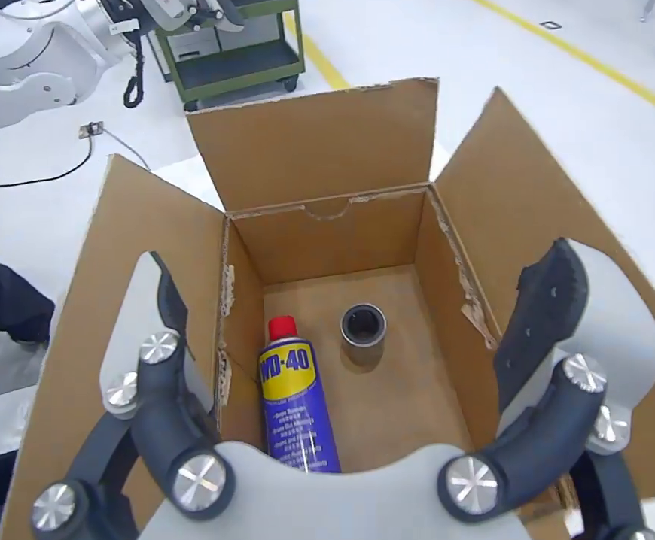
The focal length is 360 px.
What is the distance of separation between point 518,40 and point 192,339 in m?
2.63

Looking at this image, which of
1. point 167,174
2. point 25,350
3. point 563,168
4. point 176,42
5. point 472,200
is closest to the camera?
point 563,168

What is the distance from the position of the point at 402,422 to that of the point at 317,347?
13.3cm

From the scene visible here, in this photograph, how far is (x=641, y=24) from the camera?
7.019ft

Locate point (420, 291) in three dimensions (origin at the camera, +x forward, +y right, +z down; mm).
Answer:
(485, 119, 30)

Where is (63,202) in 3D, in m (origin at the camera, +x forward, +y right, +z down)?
(1.450, -1.072, -0.270)

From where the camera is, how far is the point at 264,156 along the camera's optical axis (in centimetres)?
33.8

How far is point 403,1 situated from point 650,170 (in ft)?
6.63

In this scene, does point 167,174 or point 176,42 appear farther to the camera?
point 176,42

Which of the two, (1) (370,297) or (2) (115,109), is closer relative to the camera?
(1) (370,297)

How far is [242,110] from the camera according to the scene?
29.9cm

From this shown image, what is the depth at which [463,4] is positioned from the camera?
91.81 inches

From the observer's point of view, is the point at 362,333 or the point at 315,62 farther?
the point at 315,62

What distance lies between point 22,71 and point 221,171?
0.822 ft

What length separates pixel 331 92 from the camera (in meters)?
0.29

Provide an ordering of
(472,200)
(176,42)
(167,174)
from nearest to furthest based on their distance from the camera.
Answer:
1. (472,200)
2. (167,174)
3. (176,42)

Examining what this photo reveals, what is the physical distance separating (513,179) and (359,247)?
0.22 m

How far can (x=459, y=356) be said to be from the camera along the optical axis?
1.266 feet

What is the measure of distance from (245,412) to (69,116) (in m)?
2.09

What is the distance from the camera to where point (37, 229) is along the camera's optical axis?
1373mm

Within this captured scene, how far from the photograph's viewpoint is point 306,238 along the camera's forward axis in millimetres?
436

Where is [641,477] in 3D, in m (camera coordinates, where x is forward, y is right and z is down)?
(0.180, 0.166, 0.112)

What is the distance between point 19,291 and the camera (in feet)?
3.15
